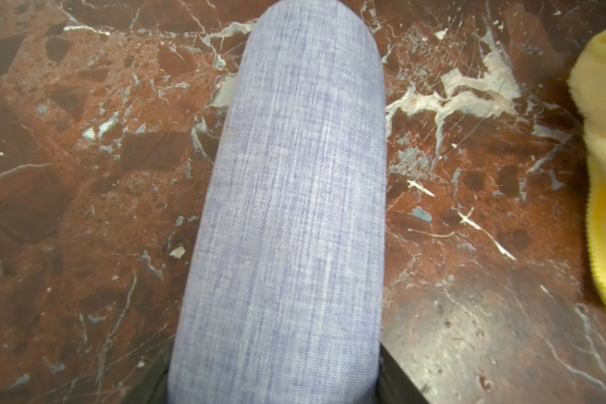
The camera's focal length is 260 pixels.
1. how far in front of the tool tip is the lavender-grey fabric eyeglass case seen at [289, 199], along the approach
7 mm
2. lateral offset of the lavender-grey fabric eyeglass case seen at [289, 199] from the gripper fingers?
right: 4 mm
